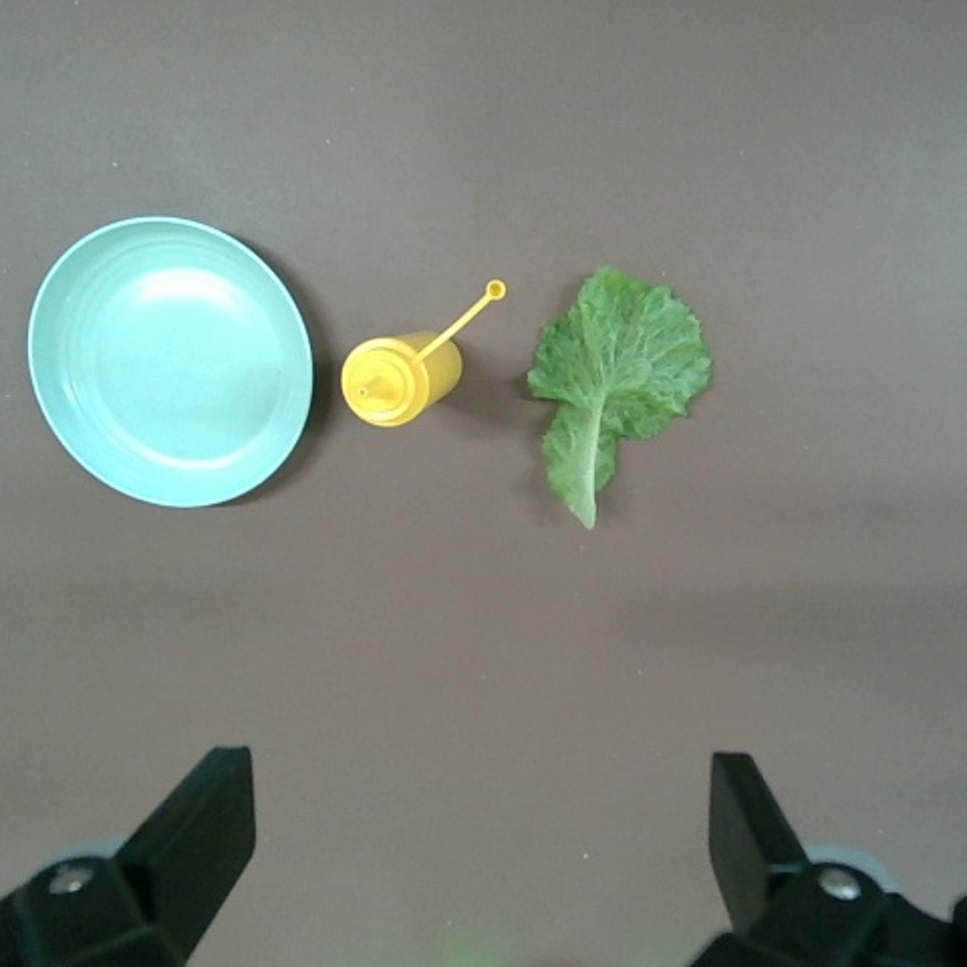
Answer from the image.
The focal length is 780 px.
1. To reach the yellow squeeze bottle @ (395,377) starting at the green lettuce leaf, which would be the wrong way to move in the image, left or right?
Right
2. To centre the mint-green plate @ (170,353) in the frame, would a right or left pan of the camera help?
Left
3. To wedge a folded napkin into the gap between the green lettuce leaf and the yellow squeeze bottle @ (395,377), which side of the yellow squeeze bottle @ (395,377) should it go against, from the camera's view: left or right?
Right
